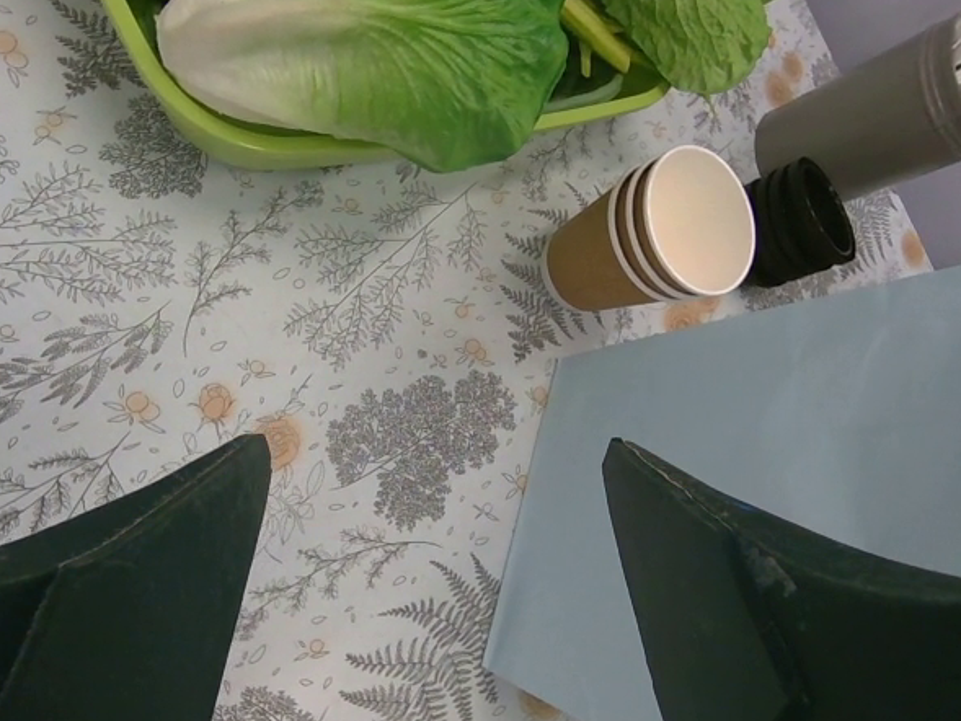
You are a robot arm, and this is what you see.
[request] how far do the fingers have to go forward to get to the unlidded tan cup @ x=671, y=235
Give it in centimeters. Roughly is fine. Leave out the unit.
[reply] 20
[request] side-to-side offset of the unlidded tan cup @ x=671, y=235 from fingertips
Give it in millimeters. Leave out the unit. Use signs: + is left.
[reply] -126
